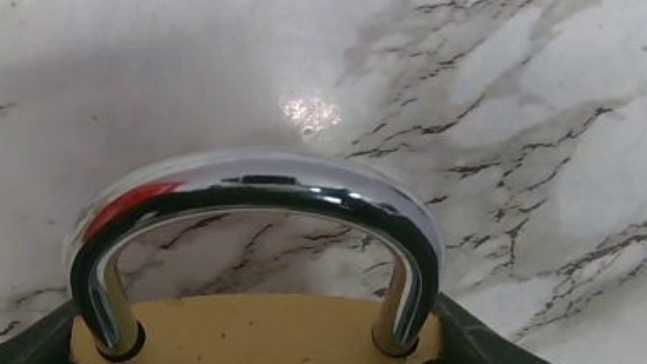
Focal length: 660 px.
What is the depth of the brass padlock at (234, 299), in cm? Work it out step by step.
Actual span ≈ 6.0 cm
Edge pixels: (74, 299), (434, 299)
Span in the image = 434 − 74 = 360 px
Depth = focal length × actual span / span in the image = 660 × 6.0 / 360 = 11.0 cm
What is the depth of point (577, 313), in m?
0.210
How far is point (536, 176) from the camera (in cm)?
17.8
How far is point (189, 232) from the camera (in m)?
0.151
